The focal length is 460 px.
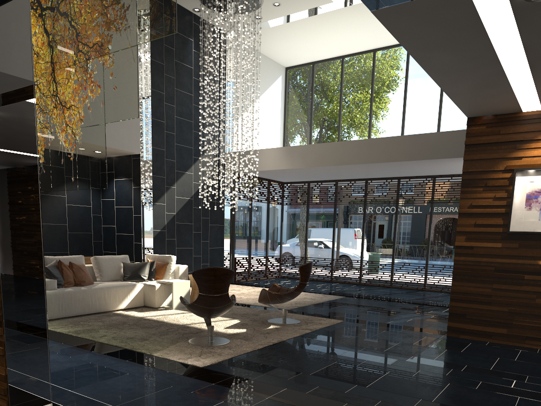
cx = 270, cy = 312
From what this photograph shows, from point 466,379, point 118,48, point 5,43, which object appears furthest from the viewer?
point 466,379

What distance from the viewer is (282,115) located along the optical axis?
12998 millimetres

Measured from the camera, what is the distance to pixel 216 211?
1116 centimetres

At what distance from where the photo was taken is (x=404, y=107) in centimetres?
1118

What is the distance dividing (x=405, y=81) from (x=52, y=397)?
1102 cm

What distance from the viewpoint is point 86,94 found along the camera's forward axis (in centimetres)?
418

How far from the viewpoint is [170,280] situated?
7.76 meters

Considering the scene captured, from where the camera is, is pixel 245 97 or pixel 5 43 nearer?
pixel 5 43

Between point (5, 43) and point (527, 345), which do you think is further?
point (527, 345)

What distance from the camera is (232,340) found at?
5532mm

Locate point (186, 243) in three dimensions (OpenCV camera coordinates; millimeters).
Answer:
(-1931, -1570, 10441)

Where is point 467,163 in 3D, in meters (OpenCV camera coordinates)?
(2.50, -1.89, 5.79)

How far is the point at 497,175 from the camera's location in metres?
5.61

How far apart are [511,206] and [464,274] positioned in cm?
97

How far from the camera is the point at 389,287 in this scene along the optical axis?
1194cm

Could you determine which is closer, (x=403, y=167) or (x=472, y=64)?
(x=472, y=64)

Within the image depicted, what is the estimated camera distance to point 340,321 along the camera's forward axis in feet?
22.8

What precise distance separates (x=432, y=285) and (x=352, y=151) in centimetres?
396

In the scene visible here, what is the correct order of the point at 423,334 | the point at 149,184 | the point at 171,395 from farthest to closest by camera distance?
the point at 149,184, the point at 423,334, the point at 171,395

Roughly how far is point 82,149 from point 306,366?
2999 millimetres

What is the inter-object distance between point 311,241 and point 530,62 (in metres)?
9.26

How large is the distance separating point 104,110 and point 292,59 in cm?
980

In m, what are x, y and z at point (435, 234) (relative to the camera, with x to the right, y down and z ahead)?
(4.03, -1.91, 11.16)
